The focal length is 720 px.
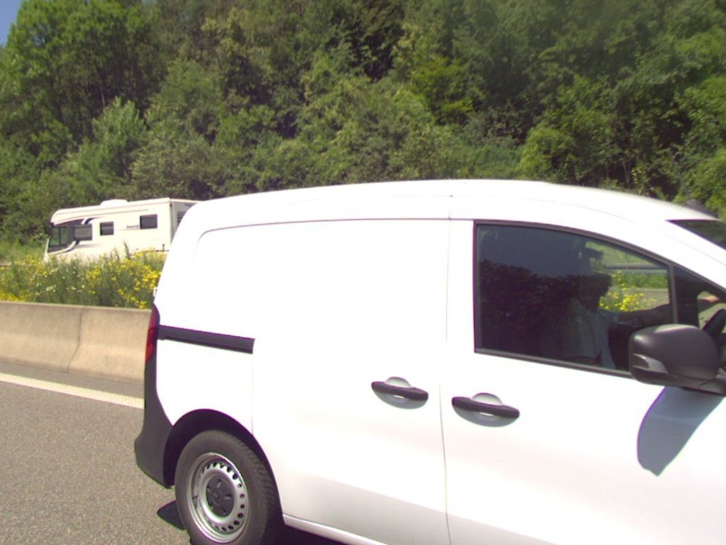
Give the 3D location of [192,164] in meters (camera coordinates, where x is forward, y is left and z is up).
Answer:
(45.22, 11.03, 6.79)

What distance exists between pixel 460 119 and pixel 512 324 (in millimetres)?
40275

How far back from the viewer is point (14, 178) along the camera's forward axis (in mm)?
60526

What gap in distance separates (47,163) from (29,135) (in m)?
4.32

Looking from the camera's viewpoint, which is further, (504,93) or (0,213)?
(0,213)

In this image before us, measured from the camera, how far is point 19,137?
69.5 m

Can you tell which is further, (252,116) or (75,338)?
(252,116)

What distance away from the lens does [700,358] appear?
2806 mm

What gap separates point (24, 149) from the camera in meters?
66.0

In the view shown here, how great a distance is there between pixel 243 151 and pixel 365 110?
10.1 m

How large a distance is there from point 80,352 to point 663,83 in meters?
29.0

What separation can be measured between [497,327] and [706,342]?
1.01 metres

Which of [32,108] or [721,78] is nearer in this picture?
[721,78]

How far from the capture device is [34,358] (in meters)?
9.00

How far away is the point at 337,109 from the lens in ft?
138

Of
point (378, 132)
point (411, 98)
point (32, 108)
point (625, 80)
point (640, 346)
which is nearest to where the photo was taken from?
point (640, 346)

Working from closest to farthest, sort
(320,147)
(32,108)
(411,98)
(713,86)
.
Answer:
1. (713,86)
2. (411,98)
3. (320,147)
4. (32,108)

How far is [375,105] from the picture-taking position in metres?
39.3

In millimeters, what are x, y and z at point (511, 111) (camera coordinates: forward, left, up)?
(38904, -7560, 8197)

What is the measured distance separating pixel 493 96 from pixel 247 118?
1533 centimetres

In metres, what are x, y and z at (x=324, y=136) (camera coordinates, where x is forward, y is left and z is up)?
(42.36, 2.32, 7.81)

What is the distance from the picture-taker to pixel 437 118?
42.7m

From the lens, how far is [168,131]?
169 ft
